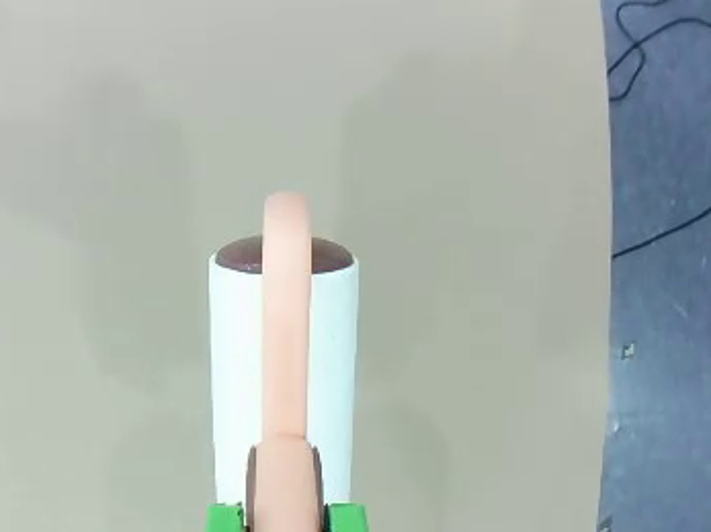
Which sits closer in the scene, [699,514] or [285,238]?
[285,238]

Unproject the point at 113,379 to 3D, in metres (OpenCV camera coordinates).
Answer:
(-0.121, 0.056, 0.357)

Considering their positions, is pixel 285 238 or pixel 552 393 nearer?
pixel 285 238

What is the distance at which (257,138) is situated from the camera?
354 millimetres

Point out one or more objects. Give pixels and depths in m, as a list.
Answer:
- lint roller (285, 355): 0.161 m

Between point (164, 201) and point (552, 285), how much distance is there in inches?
7.64

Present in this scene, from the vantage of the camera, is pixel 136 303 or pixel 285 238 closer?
pixel 285 238

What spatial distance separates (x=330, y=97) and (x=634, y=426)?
1025 mm

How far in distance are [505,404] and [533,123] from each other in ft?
0.459

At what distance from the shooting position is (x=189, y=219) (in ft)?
1.164

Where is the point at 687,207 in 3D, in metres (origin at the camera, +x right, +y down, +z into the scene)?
(0.557, -0.109, 1.171)

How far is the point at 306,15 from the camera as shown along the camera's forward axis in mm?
351

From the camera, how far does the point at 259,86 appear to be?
1.157 ft

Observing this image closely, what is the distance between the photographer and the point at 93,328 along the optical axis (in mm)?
356

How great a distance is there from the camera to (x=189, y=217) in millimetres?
355

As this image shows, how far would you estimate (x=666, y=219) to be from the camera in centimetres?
117.1

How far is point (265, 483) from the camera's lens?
140 mm

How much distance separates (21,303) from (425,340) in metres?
0.205
